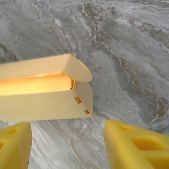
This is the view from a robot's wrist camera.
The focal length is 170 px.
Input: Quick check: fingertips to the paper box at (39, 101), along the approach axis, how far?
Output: 8.1 centimetres
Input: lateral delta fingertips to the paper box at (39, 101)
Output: 3.0 centimetres left
